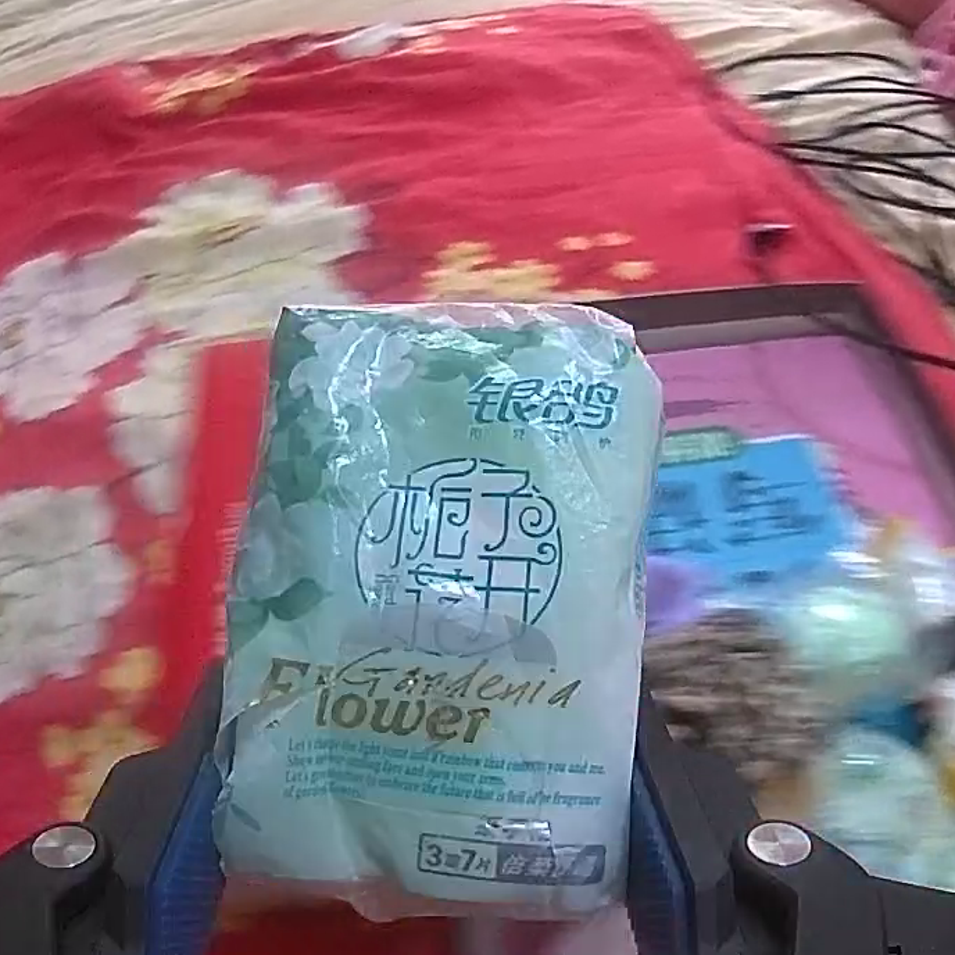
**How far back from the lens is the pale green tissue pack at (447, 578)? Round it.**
around 10 centimeters

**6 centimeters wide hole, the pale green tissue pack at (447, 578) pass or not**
yes

